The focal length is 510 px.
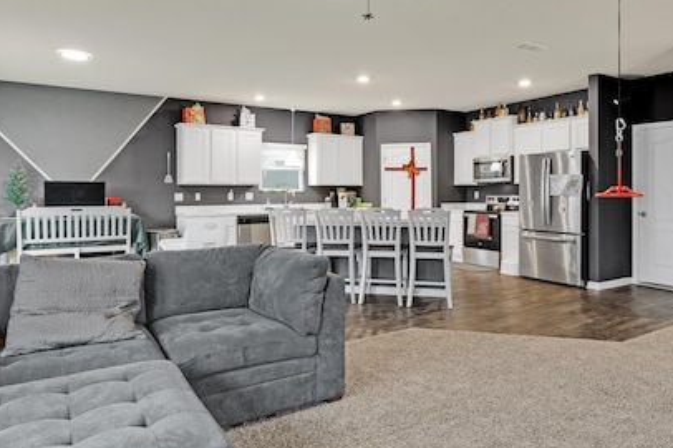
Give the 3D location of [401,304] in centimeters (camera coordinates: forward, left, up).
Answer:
(516, -66, -80)

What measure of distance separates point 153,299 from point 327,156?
5818 millimetres

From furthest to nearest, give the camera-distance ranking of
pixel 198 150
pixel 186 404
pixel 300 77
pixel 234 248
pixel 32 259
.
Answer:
pixel 198 150 → pixel 300 77 → pixel 234 248 → pixel 32 259 → pixel 186 404

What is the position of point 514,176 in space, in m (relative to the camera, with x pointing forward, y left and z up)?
(7.67, -2.69, 0.72)

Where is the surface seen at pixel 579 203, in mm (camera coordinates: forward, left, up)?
(6205, -2967, 258)

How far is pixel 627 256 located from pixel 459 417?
195 inches

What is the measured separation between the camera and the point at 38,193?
6.43 meters

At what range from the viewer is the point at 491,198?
26.4 feet

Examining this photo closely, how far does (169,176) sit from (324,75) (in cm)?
277

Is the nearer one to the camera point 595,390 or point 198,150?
point 595,390

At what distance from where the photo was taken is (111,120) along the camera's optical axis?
22.4 feet

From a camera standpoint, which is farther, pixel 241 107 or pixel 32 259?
pixel 241 107

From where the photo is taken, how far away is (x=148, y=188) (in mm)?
7114

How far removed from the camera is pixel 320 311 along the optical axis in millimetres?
2697

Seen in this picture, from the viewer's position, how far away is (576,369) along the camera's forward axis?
3297 millimetres

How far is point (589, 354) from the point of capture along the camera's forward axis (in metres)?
3.60

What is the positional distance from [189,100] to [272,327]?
5.56m

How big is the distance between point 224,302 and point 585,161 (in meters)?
5.10

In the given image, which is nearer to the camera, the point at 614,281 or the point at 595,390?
the point at 595,390

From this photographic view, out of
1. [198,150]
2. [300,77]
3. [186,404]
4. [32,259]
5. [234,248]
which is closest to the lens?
[186,404]

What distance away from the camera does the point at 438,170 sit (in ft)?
27.4

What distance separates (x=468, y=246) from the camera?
26.9 feet

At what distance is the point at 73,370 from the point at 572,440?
2193mm
